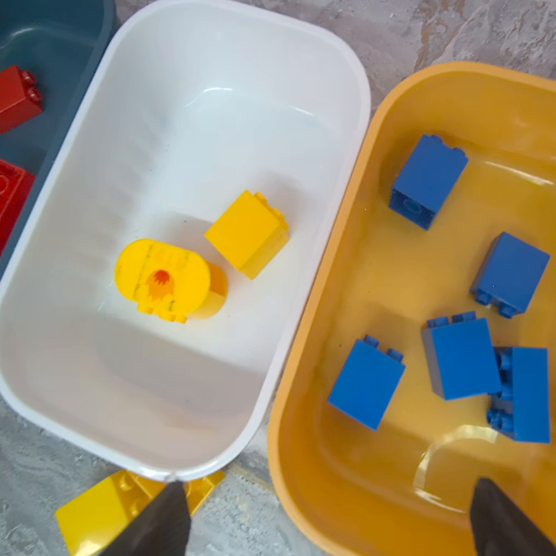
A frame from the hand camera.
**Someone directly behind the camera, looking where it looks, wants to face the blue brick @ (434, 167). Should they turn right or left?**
right

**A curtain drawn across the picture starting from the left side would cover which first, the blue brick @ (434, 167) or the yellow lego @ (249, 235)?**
the yellow lego

